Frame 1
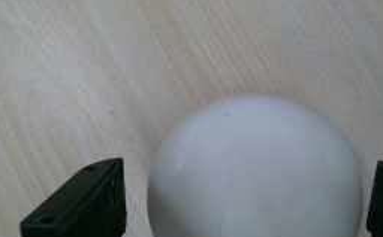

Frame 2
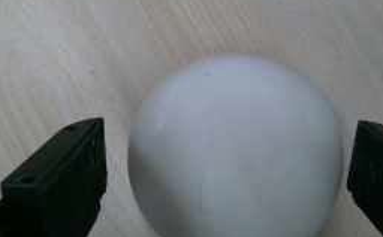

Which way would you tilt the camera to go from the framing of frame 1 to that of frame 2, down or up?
down
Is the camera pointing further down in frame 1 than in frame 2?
no
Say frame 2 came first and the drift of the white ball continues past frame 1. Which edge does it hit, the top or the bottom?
the bottom
